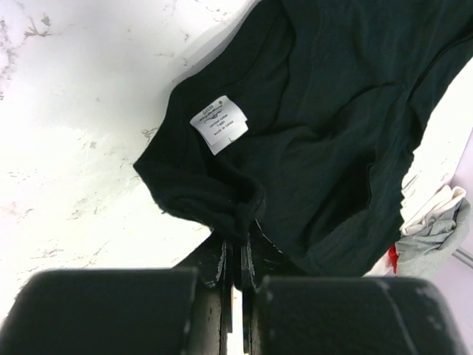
The black cloth at pixel (337,83) would fall on which page of a book spread, right or left, if the image is printed mirrored?
=> left
To slide the black cloth at pixel (337,83) to the nearest side edge of the photo, which way should it move, left or right?
=> right
